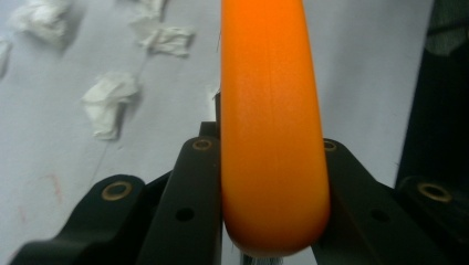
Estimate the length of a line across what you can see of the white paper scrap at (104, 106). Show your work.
Real span ≈ 4.1 cm
Edges: (94, 129), (120, 73)
Apparent span = √((120 - 94)² + (129 - 73)²) = 62 px
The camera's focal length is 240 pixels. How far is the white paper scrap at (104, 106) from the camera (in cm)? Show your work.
Depth = focal length × real span / apparent span = 240 × 4.1 / 62 = 15.9 cm
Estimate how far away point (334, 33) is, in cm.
18.9
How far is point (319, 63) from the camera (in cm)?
18.3
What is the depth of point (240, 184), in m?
0.064
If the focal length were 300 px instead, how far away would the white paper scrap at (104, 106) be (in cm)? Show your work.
Depth = focal length × real span / apparent span = 300 × 4.1 / 62 = 19.8 cm
